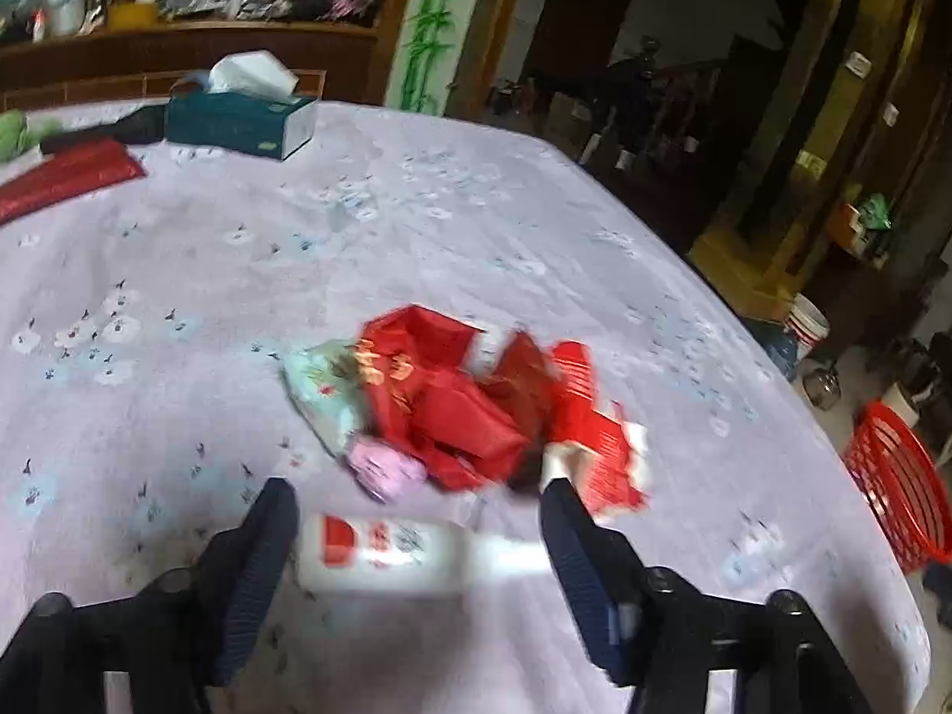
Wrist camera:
[request] The pinkish scrap is fixed. To meet it, should the tissue box at (239, 120) go farther from the camera or closer to the camera? Reply with one of those two words.
[reply] closer
[request] Quick one: in the image, is the pale packet at (323, 391) down or up from the long red packet at (56, 181)?
[reply] down
[request] Suppose the small white bottle doesn't move. Would the long red packet at (56, 181) have to travel farther from the camera or closer to the camera to reach it?
[reply] closer
